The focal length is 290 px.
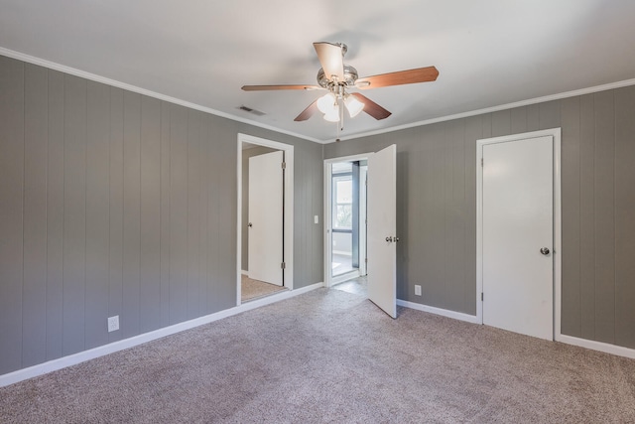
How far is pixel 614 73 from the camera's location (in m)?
2.47

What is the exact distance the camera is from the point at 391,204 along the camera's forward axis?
11.9 feet

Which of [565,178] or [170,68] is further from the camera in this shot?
[565,178]

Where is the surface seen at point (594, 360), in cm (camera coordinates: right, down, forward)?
(240, 129, 254)

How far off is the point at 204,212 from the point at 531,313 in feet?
12.1

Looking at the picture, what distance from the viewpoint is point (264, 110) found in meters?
3.43

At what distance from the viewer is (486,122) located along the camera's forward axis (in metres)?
3.34

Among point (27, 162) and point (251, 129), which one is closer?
point (27, 162)

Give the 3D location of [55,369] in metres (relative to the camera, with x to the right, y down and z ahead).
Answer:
(-2.12, 1.27, 2.37)

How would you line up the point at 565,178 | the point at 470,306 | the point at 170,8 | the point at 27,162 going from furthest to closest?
the point at 470,306 > the point at 565,178 > the point at 27,162 > the point at 170,8

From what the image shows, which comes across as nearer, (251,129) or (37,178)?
(37,178)

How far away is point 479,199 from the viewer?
11.0 feet

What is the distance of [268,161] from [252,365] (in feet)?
10.1

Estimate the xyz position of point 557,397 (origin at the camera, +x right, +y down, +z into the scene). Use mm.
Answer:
(1685, 1305, 2062)

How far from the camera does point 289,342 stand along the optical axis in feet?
9.58

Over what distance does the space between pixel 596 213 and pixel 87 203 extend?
15.1ft

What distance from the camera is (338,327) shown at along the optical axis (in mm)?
3299

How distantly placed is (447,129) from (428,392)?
2.88m

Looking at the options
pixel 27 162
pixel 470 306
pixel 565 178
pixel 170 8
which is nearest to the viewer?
pixel 170 8

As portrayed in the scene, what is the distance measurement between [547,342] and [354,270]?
3268mm

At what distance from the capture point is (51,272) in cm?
236

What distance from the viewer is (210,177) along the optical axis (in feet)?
11.2

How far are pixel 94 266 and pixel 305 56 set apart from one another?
2.52m
